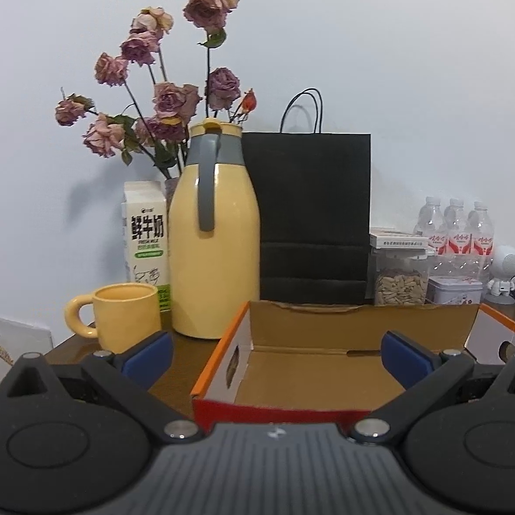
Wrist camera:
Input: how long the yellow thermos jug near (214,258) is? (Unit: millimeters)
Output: 305
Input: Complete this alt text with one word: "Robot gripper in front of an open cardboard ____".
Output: box
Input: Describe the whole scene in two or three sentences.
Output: A black gripper faces an open, empty-looking cardboard box with red and orange edges on a brown table. Behind it are a yellow mug, a milk carton, a yellow thermos jug, a black paper bag, a clear container and some clear bottles. Dried-looking pink flowers rise behind the jug against a pale wall.
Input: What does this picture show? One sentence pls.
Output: It shows a gripper's view of a tabletop with an open cardboard box in front and assorted household items and flowers behind it.
